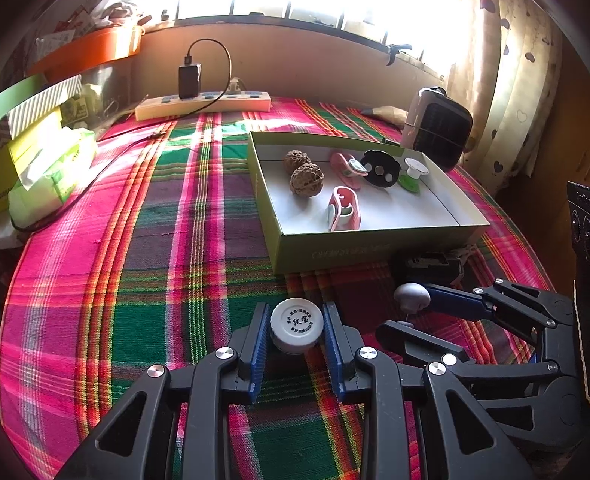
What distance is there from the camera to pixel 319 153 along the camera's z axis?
24.5 centimetres

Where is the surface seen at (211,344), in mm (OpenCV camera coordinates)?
(-45, 55, 108)

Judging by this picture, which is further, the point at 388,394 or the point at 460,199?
the point at 460,199

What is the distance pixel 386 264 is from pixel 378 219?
0.174ft

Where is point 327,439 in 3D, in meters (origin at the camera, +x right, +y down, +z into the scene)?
(0.016, 0.099, 0.082)

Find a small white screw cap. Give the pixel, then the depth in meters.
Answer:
(297, 325), 0.105 meters

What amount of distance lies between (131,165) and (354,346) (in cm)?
27.2

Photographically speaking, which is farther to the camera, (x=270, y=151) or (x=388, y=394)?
(x=270, y=151)

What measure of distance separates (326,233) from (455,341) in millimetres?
129

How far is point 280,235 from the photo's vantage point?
0.118 metres

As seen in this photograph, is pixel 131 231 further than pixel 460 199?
No

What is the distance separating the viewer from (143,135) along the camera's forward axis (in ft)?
0.846

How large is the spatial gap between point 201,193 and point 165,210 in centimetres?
3.7

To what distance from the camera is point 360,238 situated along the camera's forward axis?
0.135 meters

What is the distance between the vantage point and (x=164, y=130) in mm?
274

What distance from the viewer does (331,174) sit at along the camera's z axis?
23.9 centimetres

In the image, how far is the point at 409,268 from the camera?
0.465 ft

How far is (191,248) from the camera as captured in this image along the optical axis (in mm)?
147
